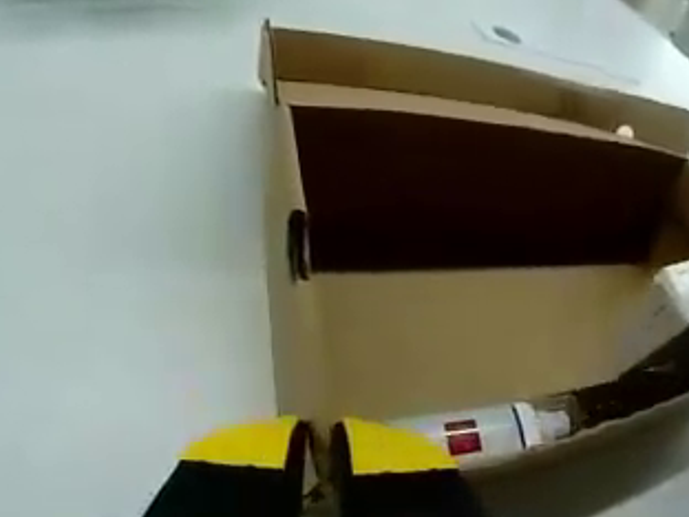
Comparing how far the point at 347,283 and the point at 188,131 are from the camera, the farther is the point at 188,131.
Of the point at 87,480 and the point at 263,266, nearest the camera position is the point at 87,480.
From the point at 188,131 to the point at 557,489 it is 31.8 cm.
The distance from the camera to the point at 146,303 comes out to 22.1 cm.
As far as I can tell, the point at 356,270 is 23.8 cm from the camera.
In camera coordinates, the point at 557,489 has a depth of 20.2 cm.
